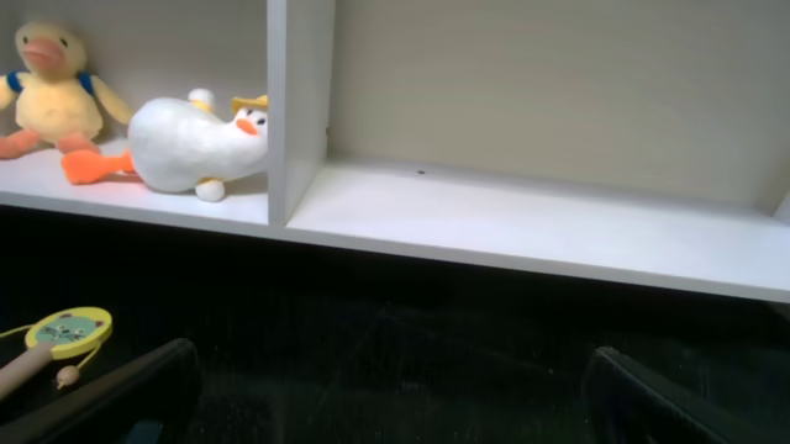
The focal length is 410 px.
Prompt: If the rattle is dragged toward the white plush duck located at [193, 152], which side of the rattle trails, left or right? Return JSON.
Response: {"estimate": "left"}

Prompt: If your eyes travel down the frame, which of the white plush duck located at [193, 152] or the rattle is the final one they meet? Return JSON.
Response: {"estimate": "the rattle"}

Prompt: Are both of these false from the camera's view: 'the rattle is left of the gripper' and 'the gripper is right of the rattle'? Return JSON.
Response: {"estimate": "no"}

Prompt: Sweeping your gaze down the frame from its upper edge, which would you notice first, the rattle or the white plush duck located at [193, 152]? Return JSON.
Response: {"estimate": "the white plush duck"}

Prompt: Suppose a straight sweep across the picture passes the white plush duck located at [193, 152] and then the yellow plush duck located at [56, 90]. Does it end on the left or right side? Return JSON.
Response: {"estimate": "left"}

